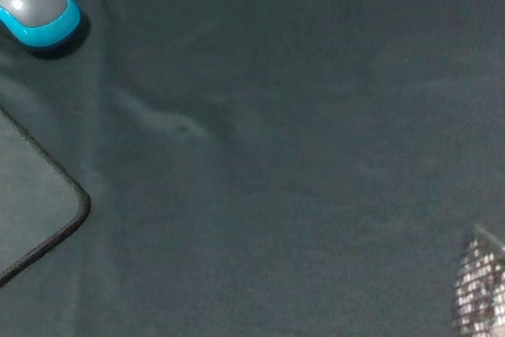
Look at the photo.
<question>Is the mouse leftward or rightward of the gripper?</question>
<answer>Left.</answer>
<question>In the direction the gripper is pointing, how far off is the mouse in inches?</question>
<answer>14.1 inches.</answer>
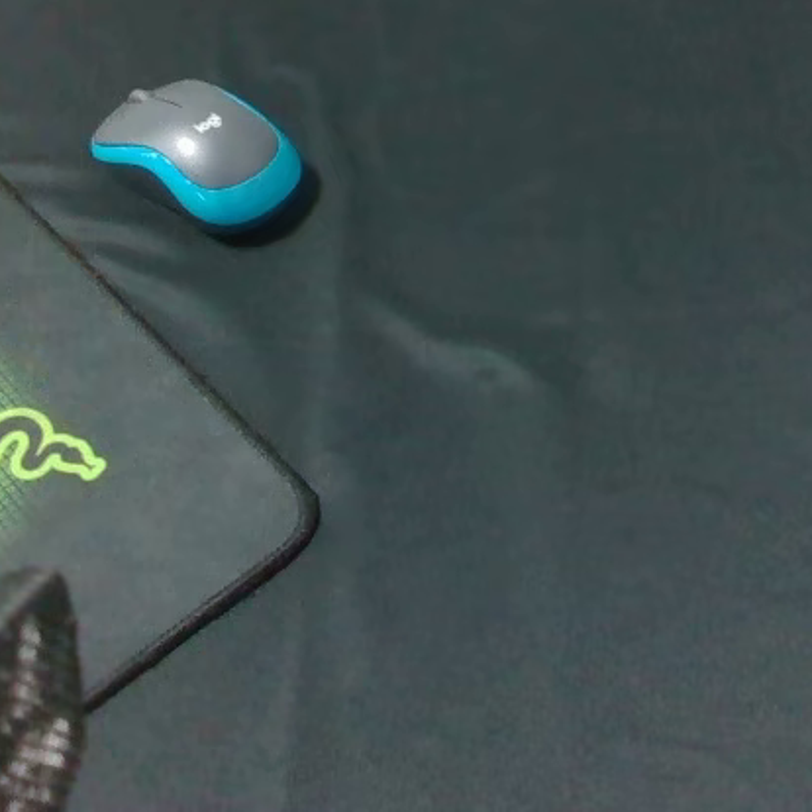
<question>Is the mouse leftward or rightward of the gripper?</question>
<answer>Left.</answer>
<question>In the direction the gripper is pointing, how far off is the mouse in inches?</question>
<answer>14.1 inches.</answer>
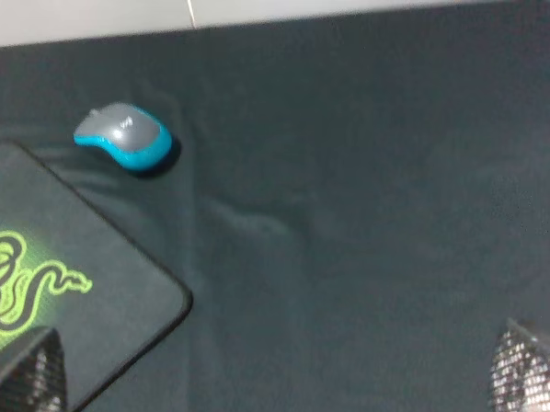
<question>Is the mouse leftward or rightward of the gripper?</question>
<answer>Left.</answer>
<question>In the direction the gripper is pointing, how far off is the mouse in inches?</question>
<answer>14.2 inches.</answer>
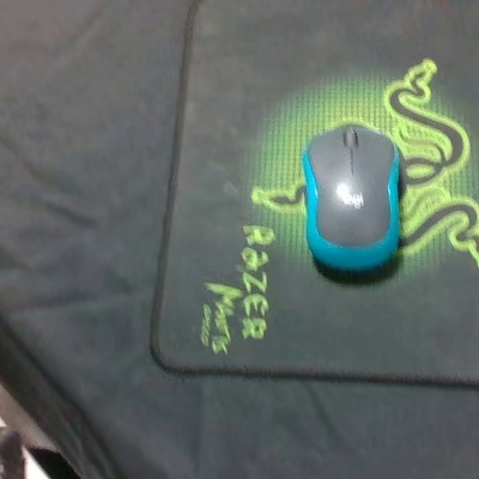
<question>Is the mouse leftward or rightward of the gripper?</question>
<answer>Right.</answer>
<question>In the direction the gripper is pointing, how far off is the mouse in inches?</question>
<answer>12.6 inches.</answer>
